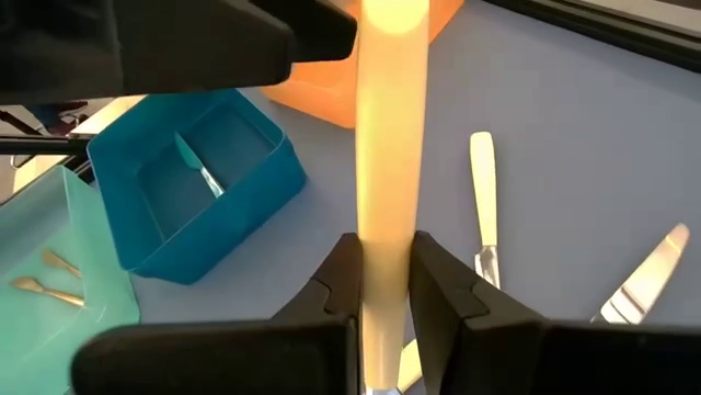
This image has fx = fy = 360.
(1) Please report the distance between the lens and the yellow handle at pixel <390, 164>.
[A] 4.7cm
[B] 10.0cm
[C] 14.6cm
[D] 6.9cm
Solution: B
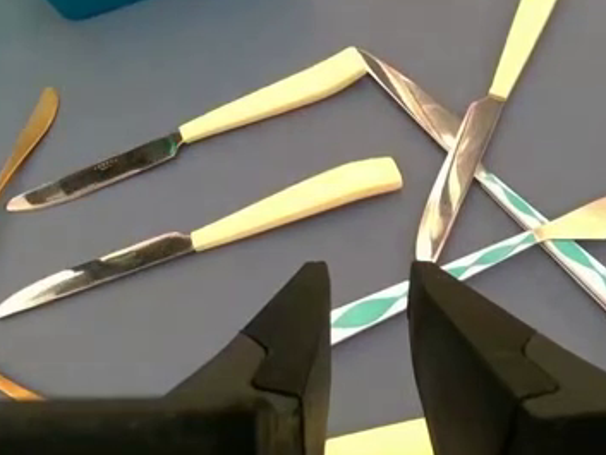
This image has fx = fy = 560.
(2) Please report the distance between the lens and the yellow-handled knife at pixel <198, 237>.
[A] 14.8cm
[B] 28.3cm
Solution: B
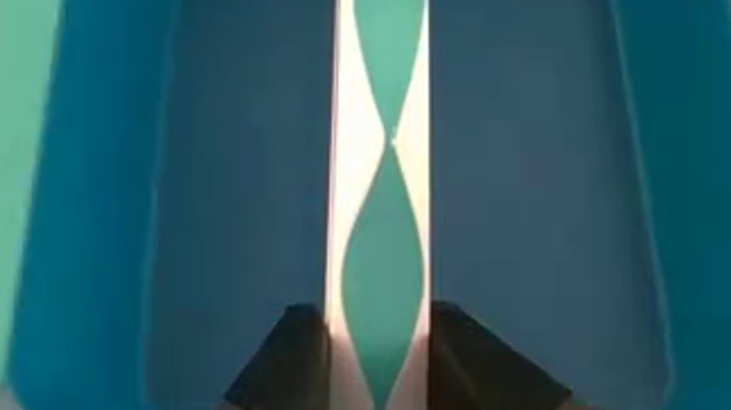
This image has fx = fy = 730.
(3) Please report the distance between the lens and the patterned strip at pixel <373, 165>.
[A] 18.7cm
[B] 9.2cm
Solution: B
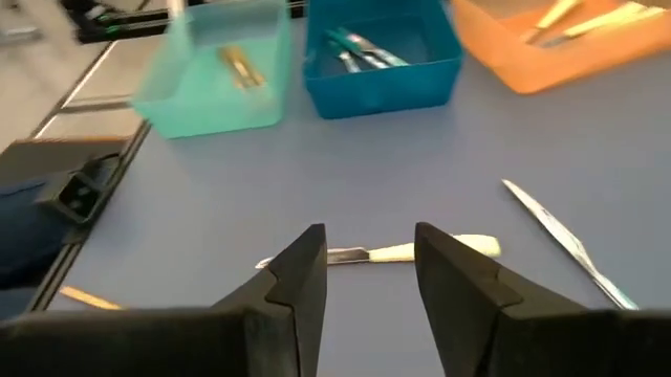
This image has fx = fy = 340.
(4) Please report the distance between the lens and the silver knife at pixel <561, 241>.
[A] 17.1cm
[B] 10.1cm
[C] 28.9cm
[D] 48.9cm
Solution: C
